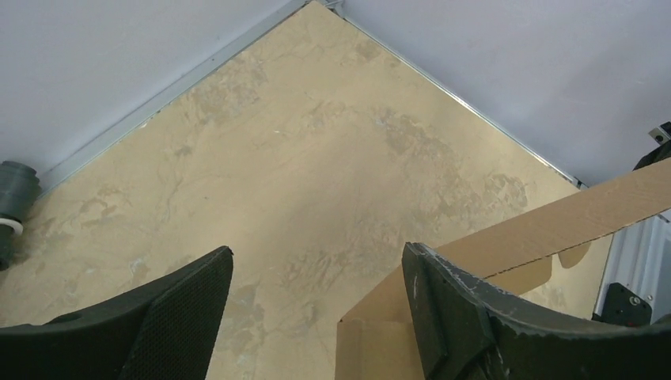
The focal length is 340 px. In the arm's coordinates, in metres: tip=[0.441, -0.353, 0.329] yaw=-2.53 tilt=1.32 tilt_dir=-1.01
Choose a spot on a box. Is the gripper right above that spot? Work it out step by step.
Box: pixel (504, 253)
Where the gripper would land: (282, 324)
Gap right in the picture ≈ 0.091 m
Gap up in the picture ≈ 0.005 m
Picture right, in the arm's axes = (cos(yaw), sin(yaw)) = (cos(-2.53), sin(-2.53)) = (-0.819, -0.574)
Picture up, in the arm's axes = (-sin(yaw), cos(yaw)) = (0.574, -0.819)
Move = gap right × picture right + gap up × picture up = 0.091 × (-0.819, -0.574) + 0.005 × (0.574, -0.819) = (-0.072, -0.056) m
New position = tip + move = (0.441, -0.353) + (-0.072, -0.056) = (0.369, -0.409) m
Distance to move = √((-0.072)² + (-0.056)²) = 0.091 m
Lined up (within 0.02 m)? 0.091 ≥ 0.02, so no
